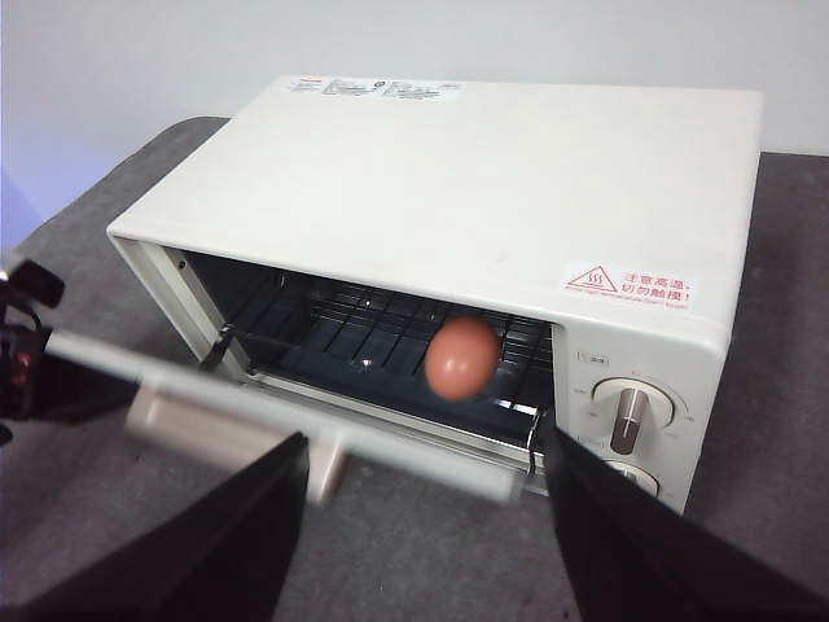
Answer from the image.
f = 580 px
Measured from the fingertips, the oven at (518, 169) is 24.1 centimeters away.
